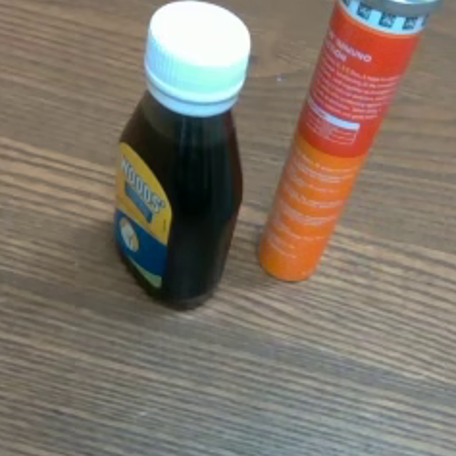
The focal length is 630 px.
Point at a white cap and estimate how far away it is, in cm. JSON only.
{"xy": [197, 52], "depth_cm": 17.2}
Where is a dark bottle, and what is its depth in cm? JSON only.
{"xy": [179, 172], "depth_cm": 19.9}
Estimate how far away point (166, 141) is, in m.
0.194
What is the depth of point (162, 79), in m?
0.178
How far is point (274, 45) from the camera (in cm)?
38.5
